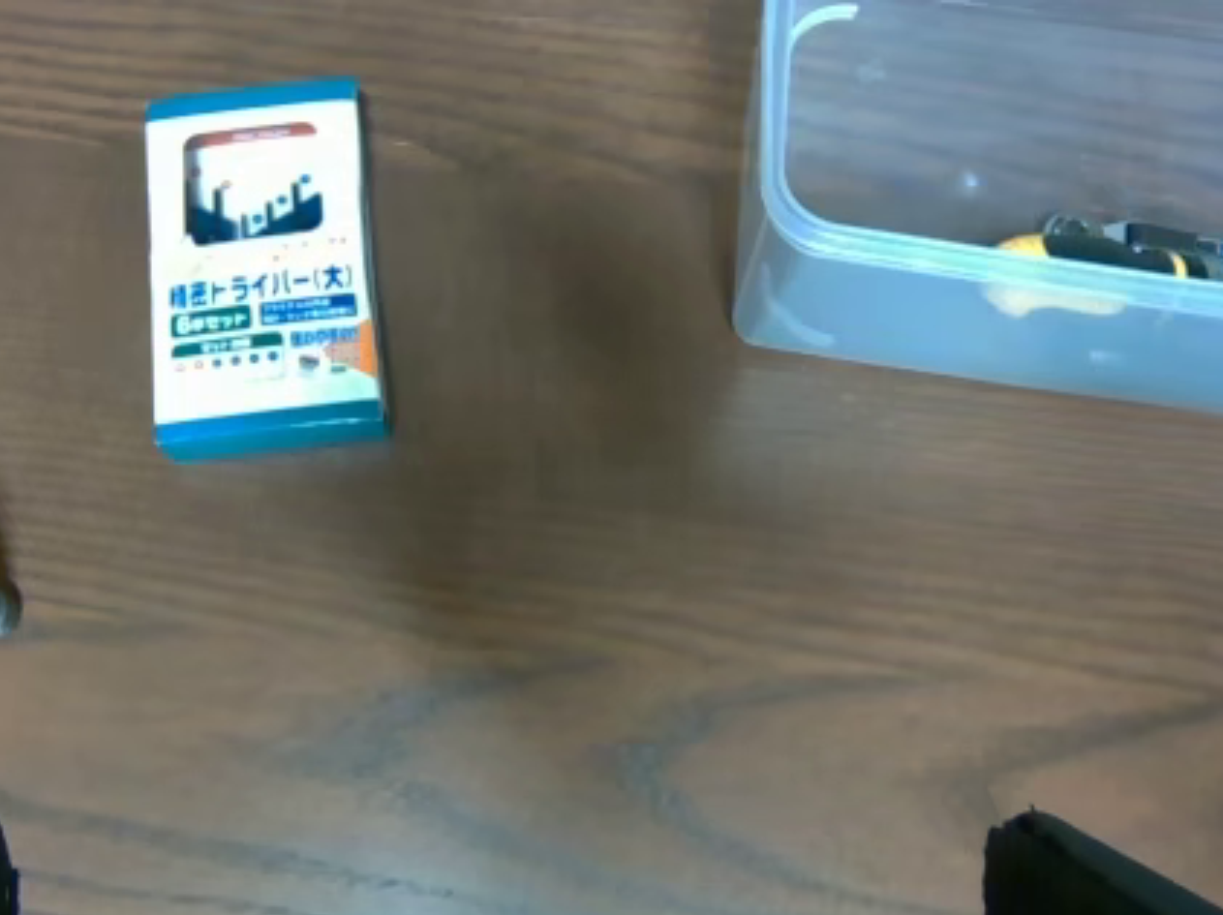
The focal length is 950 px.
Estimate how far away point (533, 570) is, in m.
0.323
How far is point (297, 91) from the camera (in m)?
0.341
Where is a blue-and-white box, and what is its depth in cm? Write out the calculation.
Pixel: (262, 248)
Edges: (153, 279), (370, 260)
Size in the image = sqrt((370 - 153)^2 + (279 - 260)^2) = 218 px
Real size ≈ 7.6 cm
Distance = focal length * real size / size in the image = 950 * 7.6 / 218 = 33.1 cm
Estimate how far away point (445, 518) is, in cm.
32.7
